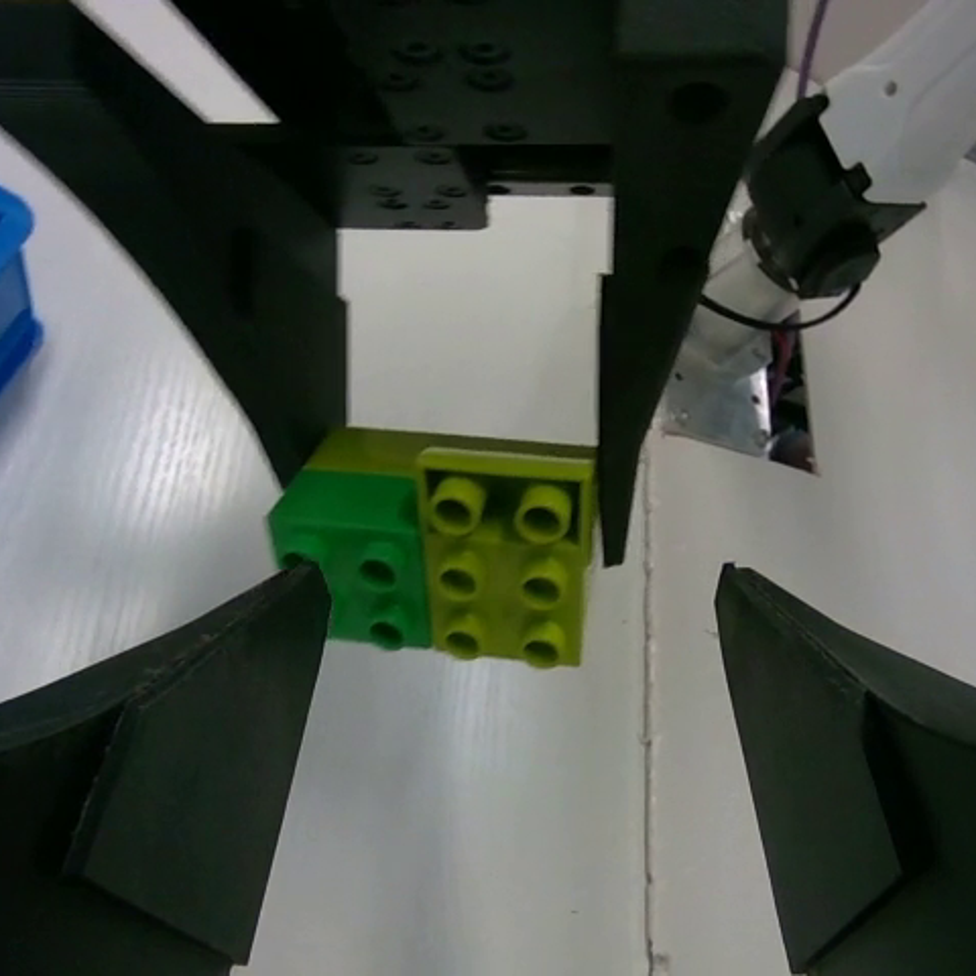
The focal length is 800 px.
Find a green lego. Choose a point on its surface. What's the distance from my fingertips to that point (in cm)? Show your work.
Where the fingertips would meet: pixel (518, 588), depth ≈ 14.9 cm
Green lego: pixel (340, 519), depth ≈ 15.5 cm
Ahead = object depth - fingertip depth = 15.5 - 14.9 = 0.6 cm
Right of the fingertips ≈ -3.5 cm
Down from the fingertips ≈ -1.3 cm
Straight-line distance = √(ahead² + right² + down²) = √(0.6² + (-3.5)² + (-1.3)²) = 3.8 cm
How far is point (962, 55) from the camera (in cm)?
33.6
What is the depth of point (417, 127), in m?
0.143
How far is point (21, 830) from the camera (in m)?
0.067
